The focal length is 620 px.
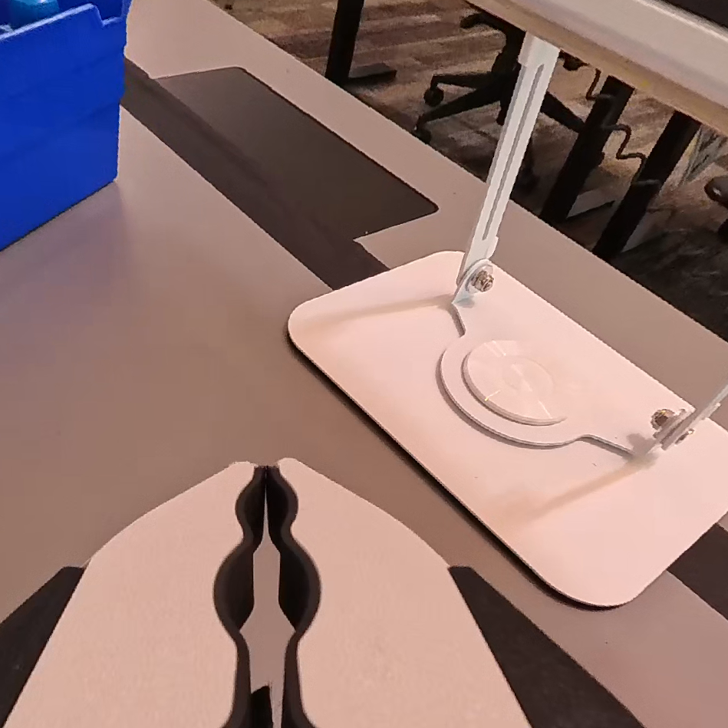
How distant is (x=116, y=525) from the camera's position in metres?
0.236

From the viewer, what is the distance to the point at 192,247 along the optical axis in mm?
397

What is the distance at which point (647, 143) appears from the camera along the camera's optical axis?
284.4cm

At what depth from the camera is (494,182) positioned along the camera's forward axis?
1.158ft

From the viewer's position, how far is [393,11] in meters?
3.453

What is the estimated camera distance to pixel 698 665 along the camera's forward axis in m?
0.257

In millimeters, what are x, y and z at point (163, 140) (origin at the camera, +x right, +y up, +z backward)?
(-156, 154, -489)

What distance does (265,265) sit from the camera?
399 millimetres

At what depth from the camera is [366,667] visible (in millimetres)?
72

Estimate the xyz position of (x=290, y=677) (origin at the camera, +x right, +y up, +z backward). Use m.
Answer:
(-0.009, -0.040, -0.070)

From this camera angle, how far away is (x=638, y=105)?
123.85 inches
